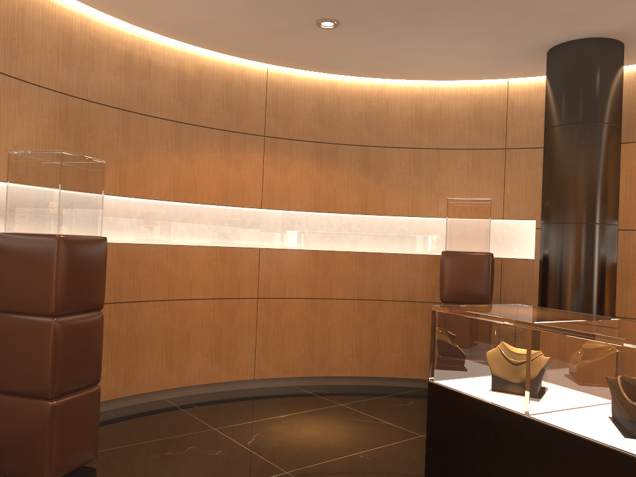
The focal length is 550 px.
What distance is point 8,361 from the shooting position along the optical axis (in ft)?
10.9

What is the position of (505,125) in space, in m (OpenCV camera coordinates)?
(1.98, -1.19, 5.85)

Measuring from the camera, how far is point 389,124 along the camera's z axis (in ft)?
19.8

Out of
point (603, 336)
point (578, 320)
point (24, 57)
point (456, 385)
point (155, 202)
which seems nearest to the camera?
point (603, 336)

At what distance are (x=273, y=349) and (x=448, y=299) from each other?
6.13ft

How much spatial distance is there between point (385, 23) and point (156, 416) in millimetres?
3765

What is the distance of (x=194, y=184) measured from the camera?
17.4 feet

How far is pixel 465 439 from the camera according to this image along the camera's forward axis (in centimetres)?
250

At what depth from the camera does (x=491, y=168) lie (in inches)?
232

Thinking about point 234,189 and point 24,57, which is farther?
point 234,189

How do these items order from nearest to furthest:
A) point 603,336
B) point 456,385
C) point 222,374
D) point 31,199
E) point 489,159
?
point 603,336 → point 456,385 → point 31,199 → point 222,374 → point 489,159

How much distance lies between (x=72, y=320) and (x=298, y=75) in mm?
3555

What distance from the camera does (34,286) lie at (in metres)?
3.27

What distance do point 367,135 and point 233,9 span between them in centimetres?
217

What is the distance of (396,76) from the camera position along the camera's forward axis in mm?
5838

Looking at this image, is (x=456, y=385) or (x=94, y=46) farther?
(x=94, y=46)

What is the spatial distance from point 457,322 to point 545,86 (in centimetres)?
405

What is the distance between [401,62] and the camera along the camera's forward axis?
5401 mm

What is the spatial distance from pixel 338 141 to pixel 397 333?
2.17m

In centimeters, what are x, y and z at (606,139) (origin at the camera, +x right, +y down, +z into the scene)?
(238, -82, 457)

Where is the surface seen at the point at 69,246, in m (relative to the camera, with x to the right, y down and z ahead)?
(-1.49, 0.05, 3.32)

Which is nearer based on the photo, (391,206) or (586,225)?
(586,225)

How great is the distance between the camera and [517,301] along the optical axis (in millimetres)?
5756
